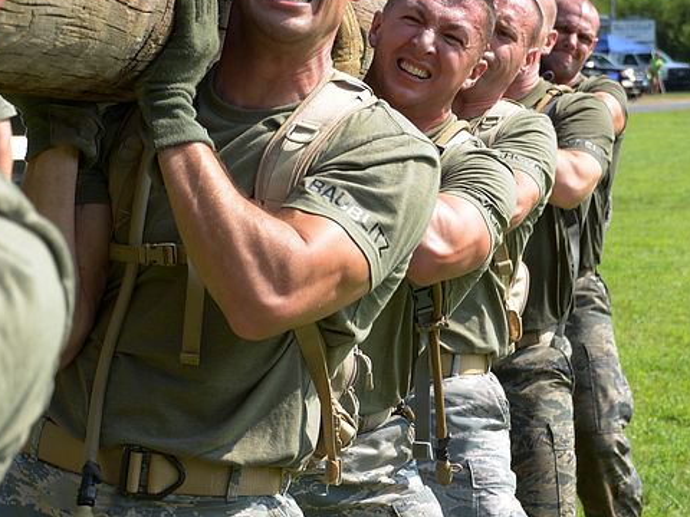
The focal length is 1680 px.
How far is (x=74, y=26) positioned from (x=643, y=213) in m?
17.9

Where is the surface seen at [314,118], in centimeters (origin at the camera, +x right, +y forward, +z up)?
(-7, 354, 30)

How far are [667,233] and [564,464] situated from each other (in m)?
12.4

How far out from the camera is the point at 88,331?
3.48 metres

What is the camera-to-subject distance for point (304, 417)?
11.5ft

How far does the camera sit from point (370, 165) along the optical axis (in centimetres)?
348

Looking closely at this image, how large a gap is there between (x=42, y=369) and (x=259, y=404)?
1677 mm

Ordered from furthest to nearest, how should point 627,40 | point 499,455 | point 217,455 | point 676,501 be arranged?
point 627,40 → point 676,501 → point 499,455 → point 217,455

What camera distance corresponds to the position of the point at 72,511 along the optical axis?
11.1 ft

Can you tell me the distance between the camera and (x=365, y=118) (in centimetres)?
357

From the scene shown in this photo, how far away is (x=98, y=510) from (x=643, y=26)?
199ft

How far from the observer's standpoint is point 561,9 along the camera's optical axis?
7.50 m

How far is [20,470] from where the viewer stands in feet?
11.5

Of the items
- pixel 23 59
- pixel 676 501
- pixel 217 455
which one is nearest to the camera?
pixel 23 59

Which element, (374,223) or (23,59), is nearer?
(23,59)

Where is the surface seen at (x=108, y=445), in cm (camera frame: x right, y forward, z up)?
(-48, 338, -38)

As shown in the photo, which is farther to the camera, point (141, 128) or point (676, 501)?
point (676, 501)

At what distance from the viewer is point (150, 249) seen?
339 cm

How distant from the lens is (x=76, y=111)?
11.2ft

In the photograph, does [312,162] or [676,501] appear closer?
[312,162]

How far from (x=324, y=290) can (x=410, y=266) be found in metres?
0.92

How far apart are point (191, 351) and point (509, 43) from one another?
277cm

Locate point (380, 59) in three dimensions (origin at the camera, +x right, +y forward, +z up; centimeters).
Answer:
(10, 477, 57)
